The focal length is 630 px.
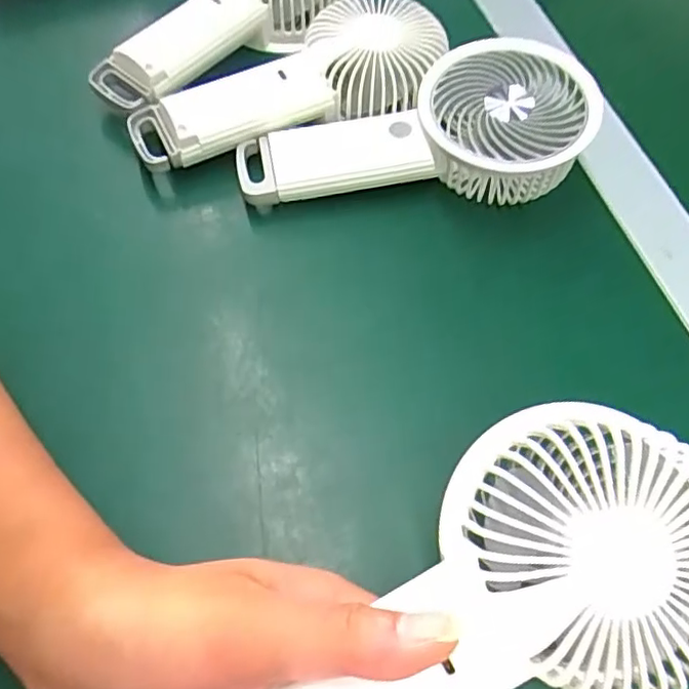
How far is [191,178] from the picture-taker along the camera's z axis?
13.43 inches

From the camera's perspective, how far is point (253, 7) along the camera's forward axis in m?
0.362

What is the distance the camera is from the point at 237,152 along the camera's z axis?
0.334 meters

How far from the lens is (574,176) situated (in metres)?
0.341

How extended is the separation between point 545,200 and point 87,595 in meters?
0.286

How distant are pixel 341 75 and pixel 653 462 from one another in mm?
259

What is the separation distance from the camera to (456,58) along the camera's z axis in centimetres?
33.9

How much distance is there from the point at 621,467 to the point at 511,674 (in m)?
0.067

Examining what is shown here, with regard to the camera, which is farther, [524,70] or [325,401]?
[524,70]

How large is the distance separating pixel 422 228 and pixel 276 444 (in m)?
0.138

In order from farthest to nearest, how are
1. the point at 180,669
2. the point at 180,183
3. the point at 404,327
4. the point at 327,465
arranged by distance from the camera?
the point at 180,183 → the point at 404,327 → the point at 327,465 → the point at 180,669

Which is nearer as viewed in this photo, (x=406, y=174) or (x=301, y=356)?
(x=301, y=356)

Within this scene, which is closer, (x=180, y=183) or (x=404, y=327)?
(x=404, y=327)

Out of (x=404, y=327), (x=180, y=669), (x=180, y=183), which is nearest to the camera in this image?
(x=180, y=669)

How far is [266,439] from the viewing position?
0.274m

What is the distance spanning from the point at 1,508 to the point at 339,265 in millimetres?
181

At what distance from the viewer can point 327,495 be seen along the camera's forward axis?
0.864ft

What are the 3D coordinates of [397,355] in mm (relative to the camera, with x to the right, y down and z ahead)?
(25, 5, 300)

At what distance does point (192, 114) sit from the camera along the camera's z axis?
0.353 metres

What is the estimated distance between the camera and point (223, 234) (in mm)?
324

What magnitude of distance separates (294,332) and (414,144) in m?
0.119

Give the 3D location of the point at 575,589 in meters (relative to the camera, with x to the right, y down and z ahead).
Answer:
(0.065, 0.069, 0.175)

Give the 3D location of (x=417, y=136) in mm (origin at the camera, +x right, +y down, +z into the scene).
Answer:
(38, -108, 324)
